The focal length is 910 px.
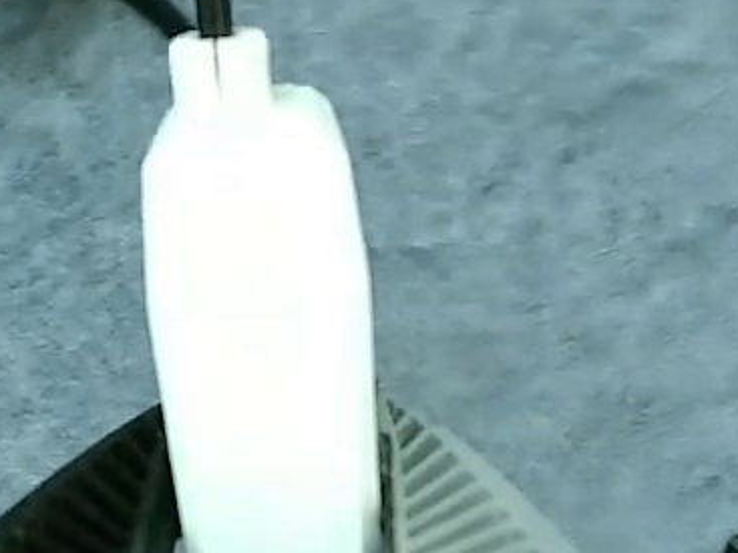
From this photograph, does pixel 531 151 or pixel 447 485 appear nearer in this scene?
pixel 447 485

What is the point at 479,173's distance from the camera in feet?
0.612

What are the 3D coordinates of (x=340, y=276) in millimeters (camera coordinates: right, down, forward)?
(-3, 0, 104)

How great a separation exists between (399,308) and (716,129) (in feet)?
0.235

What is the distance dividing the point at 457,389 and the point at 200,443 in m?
0.108

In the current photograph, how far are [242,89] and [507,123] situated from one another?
0.292ft

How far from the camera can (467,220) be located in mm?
191

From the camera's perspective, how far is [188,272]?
10.3 cm

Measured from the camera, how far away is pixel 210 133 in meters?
0.103

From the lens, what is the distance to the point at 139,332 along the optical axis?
0.192 metres

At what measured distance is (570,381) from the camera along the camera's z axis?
0.212 m

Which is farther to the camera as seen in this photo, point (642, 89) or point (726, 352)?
point (726, 352)

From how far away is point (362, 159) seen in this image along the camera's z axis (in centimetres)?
18.2

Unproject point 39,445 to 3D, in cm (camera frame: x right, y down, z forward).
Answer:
(-7.6, 3.9, 20.1)

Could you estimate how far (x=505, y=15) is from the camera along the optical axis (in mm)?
174

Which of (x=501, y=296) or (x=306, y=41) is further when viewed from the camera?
(x=501, y=296)

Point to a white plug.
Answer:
(256, 336)

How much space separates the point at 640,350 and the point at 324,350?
0.406 ft
